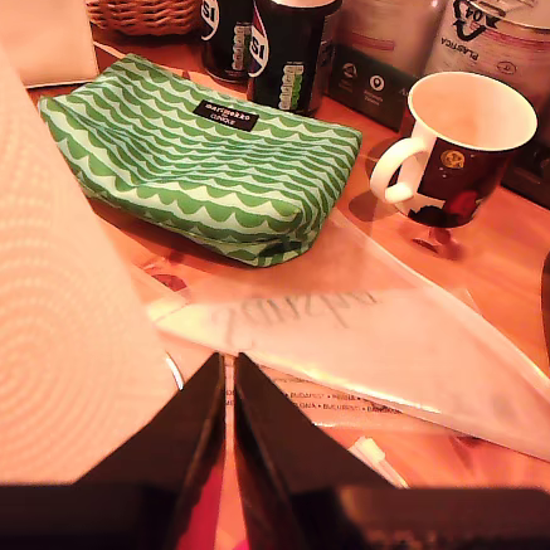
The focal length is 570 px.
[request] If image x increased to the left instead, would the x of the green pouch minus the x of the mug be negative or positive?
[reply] positive
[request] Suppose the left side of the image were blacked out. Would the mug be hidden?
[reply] no
